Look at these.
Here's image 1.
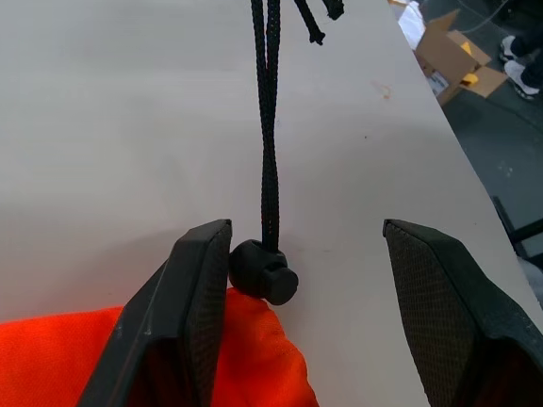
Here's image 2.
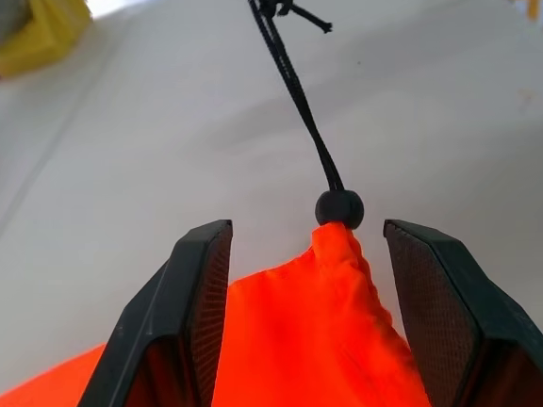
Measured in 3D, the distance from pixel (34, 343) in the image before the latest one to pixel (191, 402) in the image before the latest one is 1.9 inches.
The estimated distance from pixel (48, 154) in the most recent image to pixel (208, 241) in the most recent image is 11.6 inches.
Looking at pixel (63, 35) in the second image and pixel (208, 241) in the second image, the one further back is pixel (63, 35) in the second image.
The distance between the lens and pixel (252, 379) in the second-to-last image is 3.6 inches.
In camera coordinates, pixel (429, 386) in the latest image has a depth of 2.9 inches.
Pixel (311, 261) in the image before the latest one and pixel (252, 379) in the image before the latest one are 1.8 inches apart.
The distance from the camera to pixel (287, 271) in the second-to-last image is 3.8 inches.
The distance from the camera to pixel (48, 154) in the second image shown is 12.2 inches.
